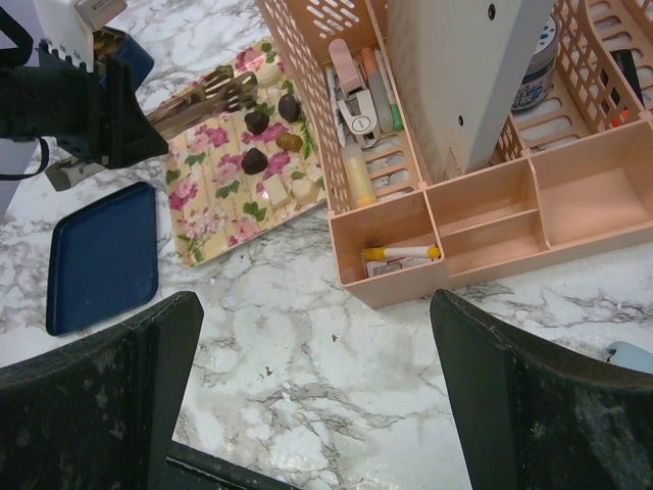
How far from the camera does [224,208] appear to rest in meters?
0.50

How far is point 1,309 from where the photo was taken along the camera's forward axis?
60.3 centimetres

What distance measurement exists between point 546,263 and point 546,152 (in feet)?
0.32

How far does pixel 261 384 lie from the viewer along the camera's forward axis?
1.343 ft

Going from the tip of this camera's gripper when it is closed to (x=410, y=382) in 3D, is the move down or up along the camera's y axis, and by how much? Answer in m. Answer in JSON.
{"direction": "down", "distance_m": 0.101}

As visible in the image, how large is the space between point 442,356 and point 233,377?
1.104 feet

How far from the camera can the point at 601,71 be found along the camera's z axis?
322 millimetres

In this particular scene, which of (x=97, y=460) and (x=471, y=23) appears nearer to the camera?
(x=97, y=460)

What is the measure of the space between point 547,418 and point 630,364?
0.28 m

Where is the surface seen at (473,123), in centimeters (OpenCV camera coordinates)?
(10.0, -8.7, 27.7)

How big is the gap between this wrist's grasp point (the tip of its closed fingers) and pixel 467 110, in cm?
20.5

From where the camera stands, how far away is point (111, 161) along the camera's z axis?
1.238 ft

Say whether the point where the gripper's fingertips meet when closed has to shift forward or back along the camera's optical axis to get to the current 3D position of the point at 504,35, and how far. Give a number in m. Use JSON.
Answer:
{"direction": "forward", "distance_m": 0.064}

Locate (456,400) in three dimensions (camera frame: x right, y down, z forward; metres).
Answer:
(0.038, 0.046, 0.119)

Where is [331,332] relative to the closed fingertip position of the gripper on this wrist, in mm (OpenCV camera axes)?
(7, 65, 252)

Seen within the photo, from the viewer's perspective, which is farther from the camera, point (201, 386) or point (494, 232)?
point (201, 386)

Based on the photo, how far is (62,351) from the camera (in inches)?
3.50

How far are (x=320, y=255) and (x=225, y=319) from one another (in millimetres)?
130

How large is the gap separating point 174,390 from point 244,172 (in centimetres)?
41.2

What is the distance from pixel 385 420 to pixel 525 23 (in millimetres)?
313

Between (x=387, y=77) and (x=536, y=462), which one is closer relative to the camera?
(x=536, y=462)

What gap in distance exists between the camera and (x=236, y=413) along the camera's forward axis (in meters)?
0.41

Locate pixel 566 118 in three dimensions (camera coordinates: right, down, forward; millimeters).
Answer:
(232, -126, 386)

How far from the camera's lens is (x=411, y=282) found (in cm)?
33.2

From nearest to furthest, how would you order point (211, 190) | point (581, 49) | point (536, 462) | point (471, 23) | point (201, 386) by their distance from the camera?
point (536, 462) < point (471, 23) < point (581, 49) < point (201, 386) < point (211, 190)

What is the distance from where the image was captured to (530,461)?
0.08 metres

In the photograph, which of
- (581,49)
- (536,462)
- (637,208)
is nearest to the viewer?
(536,462)
